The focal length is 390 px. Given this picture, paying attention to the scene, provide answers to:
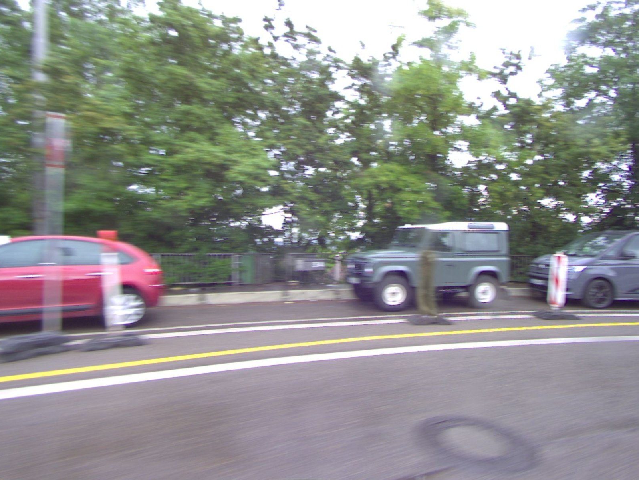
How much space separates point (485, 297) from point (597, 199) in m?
10.2

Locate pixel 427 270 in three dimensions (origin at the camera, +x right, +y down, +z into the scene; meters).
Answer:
(2.07, 0.56, 7.59)

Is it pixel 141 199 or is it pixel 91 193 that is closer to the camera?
pixel 91 193

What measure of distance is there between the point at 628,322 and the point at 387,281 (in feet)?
15.2

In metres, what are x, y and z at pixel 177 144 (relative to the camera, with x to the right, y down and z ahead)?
(-3.77, -2.42, 10.29)

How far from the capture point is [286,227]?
41.2 feet

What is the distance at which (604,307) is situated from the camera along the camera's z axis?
31.7 feet

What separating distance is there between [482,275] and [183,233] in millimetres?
8007

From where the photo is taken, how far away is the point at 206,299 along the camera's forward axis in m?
8.98

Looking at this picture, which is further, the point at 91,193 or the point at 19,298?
the point at 91,193

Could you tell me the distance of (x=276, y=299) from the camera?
31.4 ft

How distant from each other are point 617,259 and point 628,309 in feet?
3.96

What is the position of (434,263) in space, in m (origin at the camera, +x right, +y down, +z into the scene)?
(2.61, 0.51, 9.05)

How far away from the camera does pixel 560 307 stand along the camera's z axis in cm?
929

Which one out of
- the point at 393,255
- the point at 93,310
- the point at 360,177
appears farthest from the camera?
the point at 360,177

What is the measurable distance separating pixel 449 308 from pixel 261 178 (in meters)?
5.85

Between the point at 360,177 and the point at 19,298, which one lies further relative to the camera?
the point at 360,177

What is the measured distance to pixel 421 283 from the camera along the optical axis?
768 cm

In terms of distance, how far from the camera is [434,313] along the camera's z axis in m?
7.52

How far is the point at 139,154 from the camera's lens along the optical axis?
1023cm

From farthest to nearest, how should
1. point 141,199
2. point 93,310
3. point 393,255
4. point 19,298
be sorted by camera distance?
1. point 141,199
2. point 393,255
3. point 93,310
4. point 19,298

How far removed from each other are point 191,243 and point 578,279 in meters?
10.3

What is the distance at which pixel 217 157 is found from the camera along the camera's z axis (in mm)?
9964
